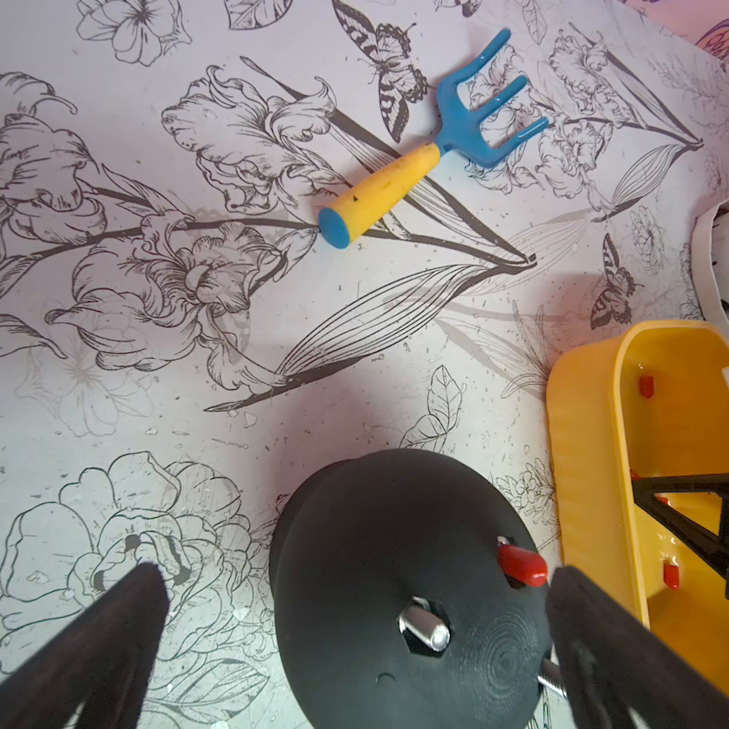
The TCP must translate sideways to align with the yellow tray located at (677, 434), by 28 centimeters to the right.
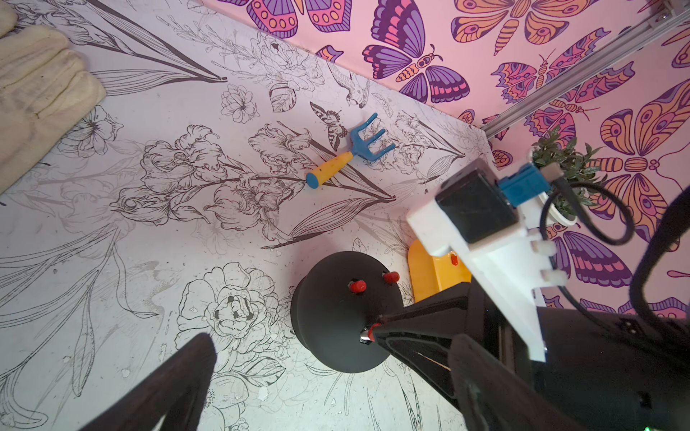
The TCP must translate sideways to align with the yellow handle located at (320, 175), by 2 centimeters to the left.
